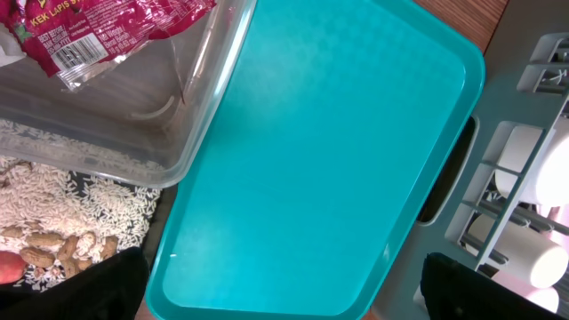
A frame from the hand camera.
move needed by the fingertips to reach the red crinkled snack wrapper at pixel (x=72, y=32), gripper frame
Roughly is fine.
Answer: To get to the red crinkled snack wrapper at pixel (x=72, y=32): 15 centimetres left, 7 centimetres up and 14 centimetres forward.
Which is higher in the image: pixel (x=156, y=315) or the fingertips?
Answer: The fingertips are higher in the image.
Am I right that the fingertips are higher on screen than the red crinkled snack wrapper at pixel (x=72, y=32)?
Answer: No.
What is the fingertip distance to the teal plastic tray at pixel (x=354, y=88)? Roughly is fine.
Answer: Estimated at 26 centimetres.
